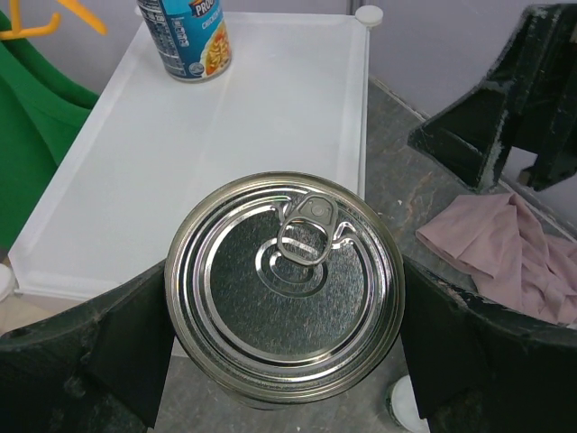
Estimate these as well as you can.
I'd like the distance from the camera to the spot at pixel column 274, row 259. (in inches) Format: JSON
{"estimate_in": 5.0}
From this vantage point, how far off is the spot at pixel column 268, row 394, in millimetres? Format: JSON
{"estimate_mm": 109}
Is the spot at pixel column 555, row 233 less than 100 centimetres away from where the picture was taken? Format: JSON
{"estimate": true}
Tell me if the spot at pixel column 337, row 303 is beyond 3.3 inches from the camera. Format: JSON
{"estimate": true}
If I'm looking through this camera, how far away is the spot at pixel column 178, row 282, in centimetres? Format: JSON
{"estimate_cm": 11.9}
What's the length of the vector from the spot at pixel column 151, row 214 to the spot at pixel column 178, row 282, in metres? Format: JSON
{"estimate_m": 0.225}
